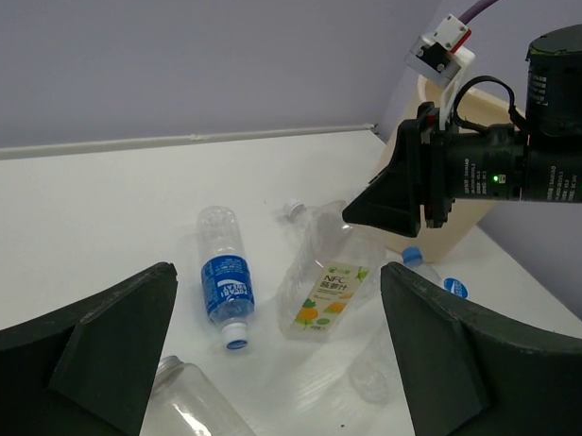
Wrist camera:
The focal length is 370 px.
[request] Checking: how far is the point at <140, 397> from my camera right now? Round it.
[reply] Around 11 centimeters
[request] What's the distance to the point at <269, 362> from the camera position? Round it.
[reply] Around 46 centimeters
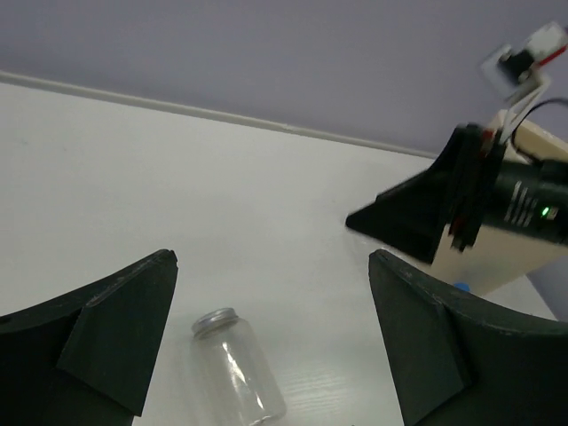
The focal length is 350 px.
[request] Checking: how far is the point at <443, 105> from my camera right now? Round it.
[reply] Around 86 centimeters
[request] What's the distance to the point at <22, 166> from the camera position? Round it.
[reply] Around 47 centimeters
